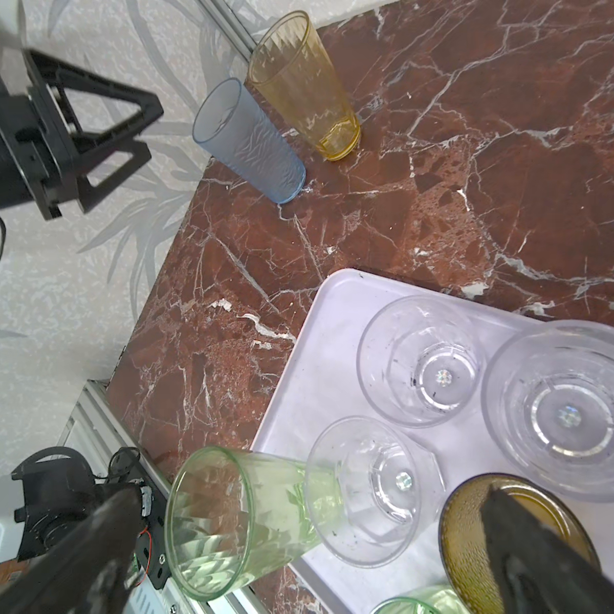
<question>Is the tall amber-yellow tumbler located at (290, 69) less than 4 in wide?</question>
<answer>yes</answer>
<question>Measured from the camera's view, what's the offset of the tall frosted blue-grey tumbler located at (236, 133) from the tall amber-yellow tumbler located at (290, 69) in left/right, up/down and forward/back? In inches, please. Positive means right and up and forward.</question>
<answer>(-2.5, -1.5, 1.9)</answer>
